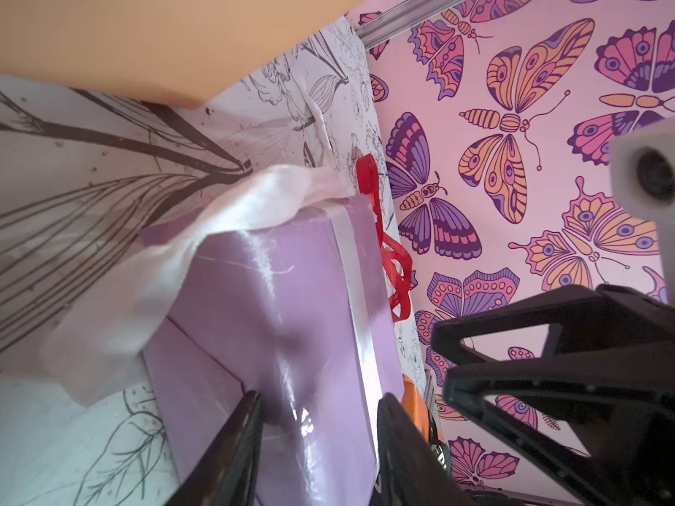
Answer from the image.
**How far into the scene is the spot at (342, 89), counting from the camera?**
About 43.1 cm.

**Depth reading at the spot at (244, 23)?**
Approximately 10.0 cm.

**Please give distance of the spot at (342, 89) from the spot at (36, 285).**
approx 43.1 cm

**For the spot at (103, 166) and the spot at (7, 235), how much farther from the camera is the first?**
I'd say 3.0 cm.

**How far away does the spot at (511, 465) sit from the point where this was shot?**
It's roughly 66.3 cm from the lens.

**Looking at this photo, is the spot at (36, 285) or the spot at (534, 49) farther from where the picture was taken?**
The spot at (534, 49) lies farther out.

